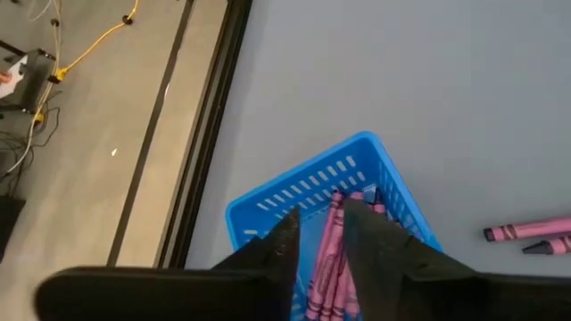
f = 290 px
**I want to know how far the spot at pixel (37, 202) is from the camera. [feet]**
6.3

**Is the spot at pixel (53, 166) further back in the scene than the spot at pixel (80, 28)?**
No

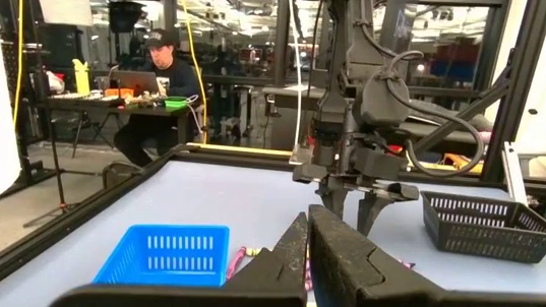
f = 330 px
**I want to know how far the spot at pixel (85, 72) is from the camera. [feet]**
6.6

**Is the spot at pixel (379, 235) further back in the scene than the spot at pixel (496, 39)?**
No

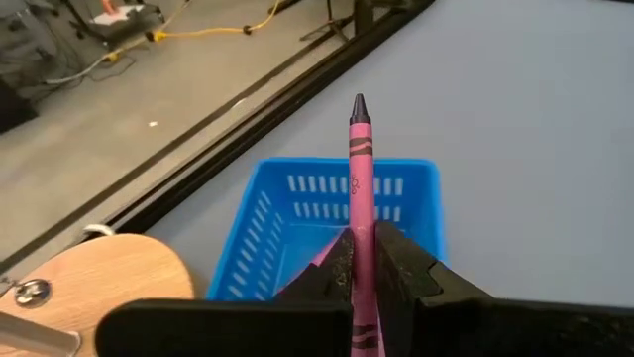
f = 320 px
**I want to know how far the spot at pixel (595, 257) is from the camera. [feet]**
0.6

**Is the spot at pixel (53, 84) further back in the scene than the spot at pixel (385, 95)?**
Yes

